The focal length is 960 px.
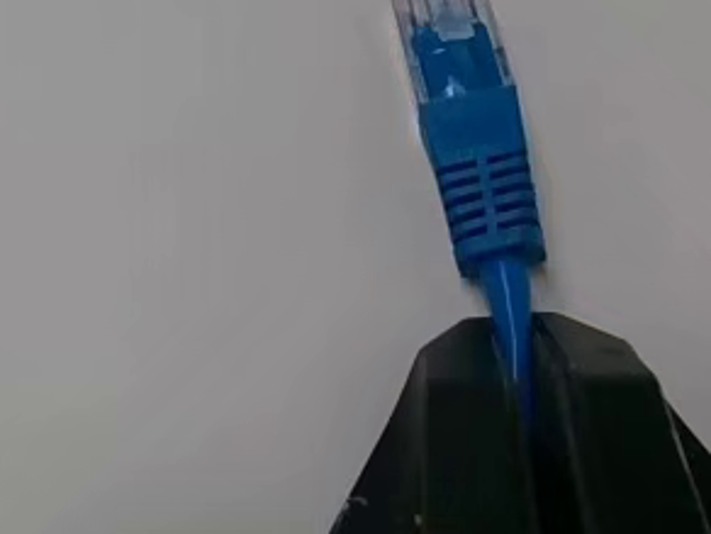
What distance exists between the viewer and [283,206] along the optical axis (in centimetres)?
11.3

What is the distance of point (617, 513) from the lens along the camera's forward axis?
0.212ft

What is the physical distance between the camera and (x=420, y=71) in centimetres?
10.9

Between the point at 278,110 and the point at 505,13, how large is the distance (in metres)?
0.032

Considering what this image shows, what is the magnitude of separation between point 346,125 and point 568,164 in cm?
2.7

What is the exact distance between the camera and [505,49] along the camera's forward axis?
12.0 centimetres

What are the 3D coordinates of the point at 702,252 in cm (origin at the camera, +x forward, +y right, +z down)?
(10.9, 4.0, -0.2)

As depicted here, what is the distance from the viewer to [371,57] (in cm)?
12.0

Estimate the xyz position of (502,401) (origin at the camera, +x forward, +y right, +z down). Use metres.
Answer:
(0.078, 0.012, 0.011)

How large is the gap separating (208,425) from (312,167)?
3.3 centimetres

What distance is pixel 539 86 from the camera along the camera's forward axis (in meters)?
0.118

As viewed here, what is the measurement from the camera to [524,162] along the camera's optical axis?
0.343 feet

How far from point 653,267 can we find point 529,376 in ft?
0.094

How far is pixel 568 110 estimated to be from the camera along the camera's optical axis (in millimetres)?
117

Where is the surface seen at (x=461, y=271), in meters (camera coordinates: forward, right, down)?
(0.105, 0.012, 0.001)

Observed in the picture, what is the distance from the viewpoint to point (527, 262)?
0.338 ft
